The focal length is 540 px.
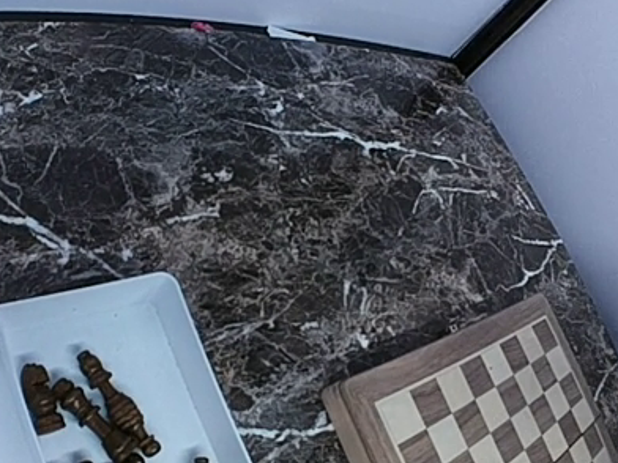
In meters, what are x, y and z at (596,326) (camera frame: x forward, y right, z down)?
(0.600, 0.357, 0.117)

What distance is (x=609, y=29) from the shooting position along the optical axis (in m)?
0.63

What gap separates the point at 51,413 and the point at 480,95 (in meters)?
0.76

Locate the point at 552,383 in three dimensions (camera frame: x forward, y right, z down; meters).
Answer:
(0.457, 0.228, 0.141)

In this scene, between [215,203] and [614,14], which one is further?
[614,14]

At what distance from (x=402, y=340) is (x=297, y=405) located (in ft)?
0.38

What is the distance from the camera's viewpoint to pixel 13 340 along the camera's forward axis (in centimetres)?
25.8

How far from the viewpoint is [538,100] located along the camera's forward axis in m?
0.73

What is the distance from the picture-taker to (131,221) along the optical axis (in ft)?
1.14

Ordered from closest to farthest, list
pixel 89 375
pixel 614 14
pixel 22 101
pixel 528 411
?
pixel 89 375, pixel 22 101, pixel 528 411, pixel 614 14

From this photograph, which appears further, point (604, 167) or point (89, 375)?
point (604, 167)

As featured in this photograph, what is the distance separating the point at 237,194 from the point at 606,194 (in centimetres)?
53.1

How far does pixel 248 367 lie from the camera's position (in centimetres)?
34.0

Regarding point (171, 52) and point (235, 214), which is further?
point (171, 52)

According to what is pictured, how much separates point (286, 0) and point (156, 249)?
340 millimetres

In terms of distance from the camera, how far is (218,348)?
0.34 metres

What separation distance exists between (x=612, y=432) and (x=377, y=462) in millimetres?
365

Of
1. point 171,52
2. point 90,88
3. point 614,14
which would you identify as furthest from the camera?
point 614,14

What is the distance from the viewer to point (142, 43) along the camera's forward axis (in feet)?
1.44

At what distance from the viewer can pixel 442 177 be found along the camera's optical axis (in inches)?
22.38

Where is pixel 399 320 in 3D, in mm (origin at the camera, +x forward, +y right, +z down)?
(431, 74, 72)

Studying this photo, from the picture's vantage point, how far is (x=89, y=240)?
0.33 m

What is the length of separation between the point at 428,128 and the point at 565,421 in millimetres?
352
